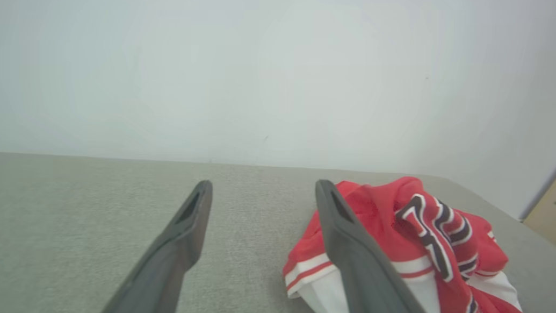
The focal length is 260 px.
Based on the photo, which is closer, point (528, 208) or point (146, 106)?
point (146, 106)

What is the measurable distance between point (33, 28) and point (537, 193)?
1642 mm

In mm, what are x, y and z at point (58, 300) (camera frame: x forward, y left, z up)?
(159, 155, -101)

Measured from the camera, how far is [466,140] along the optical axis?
80.8cm

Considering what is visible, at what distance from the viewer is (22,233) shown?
0.656 feet

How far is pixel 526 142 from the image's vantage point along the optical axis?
0.906 metres

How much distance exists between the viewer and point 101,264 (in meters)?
0.192

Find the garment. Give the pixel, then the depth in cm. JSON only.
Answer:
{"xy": [431, 250], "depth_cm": 15.5}

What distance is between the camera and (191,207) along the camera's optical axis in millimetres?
89

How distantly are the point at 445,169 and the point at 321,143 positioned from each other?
1.492ft

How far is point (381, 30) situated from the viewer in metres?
0.588

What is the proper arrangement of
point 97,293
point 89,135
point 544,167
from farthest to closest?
point 544,167 > point 89,135 > point 97,293

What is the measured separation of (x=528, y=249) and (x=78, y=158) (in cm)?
68.4

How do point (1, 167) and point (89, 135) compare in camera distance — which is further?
point (89, 135)

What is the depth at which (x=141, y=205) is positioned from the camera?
0.886 feet

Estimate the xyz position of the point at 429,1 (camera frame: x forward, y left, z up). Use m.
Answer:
(0.592, -0.323, 0.331)

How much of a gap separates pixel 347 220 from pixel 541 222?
1473 mm

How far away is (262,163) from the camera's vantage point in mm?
629
